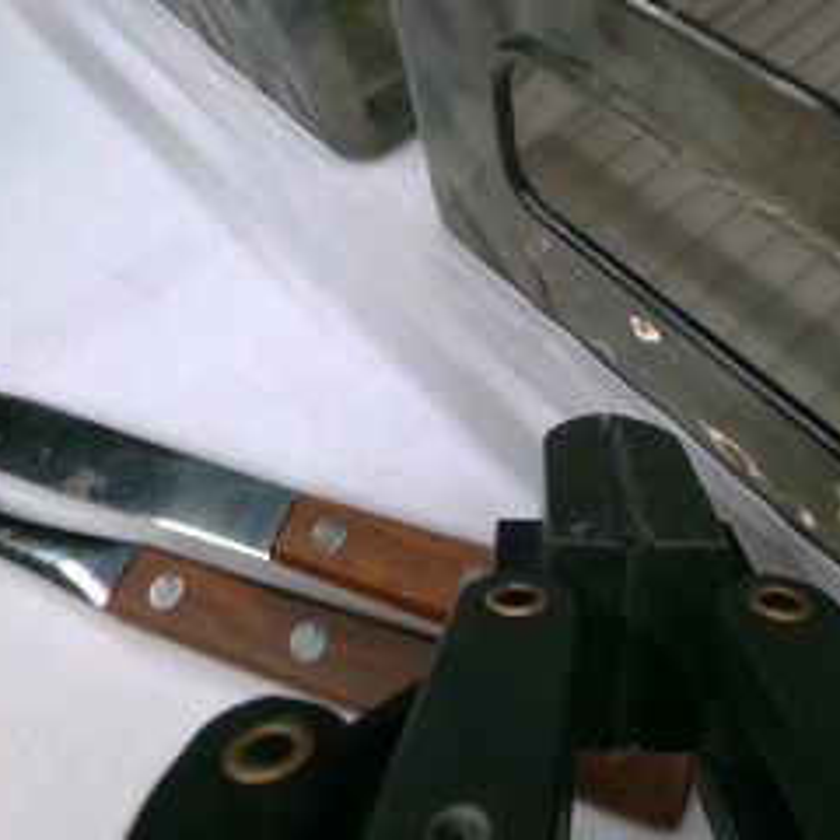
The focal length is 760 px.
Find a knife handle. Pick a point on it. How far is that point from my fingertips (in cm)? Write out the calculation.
Where the fingertips would meet: at (587, 464), depth: about 11.2 cm
Knife handle: at (390, 561), depth: about 12.3 cm
Ahead = object depth - fingertip depth = 12.3 - 11.2 = 1.1 cm
Right of the fingertips: about -3.1 cm
Down from the fingertips: about 1.6 cm
Distance = sqrt(ahead^2 + right^2 + down^2) = sqrt(1.1^2 + (-3.1)^2 + 1.6^2) = 3.7 cm
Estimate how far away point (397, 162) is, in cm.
17.9
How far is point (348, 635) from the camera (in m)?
0.119
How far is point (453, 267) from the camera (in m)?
0.163
